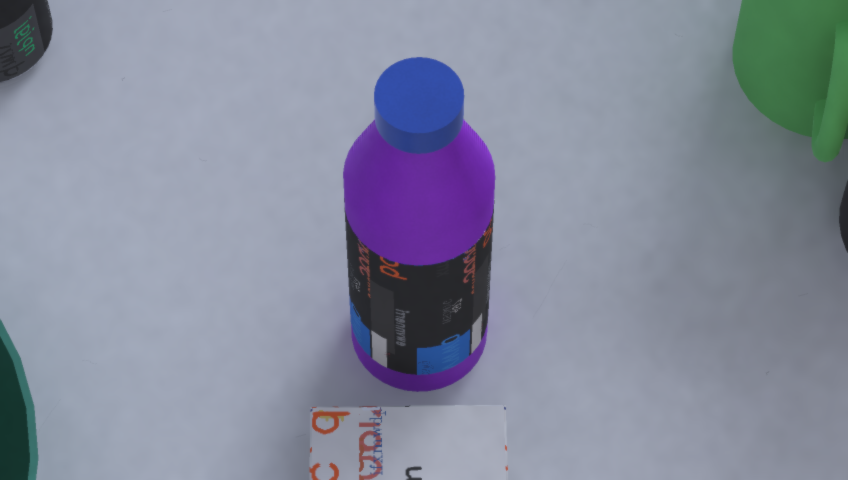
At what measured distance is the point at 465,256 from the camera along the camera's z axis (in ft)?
2.832

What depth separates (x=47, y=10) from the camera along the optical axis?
3.310ft

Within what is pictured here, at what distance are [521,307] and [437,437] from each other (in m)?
0.079

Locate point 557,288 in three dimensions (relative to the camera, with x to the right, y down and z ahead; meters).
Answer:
(0.053, 0.019, 0.969)

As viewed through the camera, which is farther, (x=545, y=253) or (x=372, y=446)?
(x=545, y=253)

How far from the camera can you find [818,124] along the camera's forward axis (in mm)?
974

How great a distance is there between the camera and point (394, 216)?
838 mm

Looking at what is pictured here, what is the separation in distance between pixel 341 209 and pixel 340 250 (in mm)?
19

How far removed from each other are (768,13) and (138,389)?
0.286m

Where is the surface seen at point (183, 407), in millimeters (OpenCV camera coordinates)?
(-93, 65, 943)

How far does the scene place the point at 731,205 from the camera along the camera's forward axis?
3.239ft

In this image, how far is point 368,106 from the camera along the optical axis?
1010 millimetres

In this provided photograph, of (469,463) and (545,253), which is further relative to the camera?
(545,253)

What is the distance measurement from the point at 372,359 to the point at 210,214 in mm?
99

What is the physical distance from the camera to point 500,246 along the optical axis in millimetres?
978

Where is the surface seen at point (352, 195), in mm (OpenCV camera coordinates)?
(-25, -15, 848)

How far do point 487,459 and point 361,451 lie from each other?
0.047m

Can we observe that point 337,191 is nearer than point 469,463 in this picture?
No

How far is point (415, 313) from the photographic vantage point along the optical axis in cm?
88.9

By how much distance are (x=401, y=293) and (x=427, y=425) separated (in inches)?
2.43

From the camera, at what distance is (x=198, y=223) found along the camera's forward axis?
3.225ft
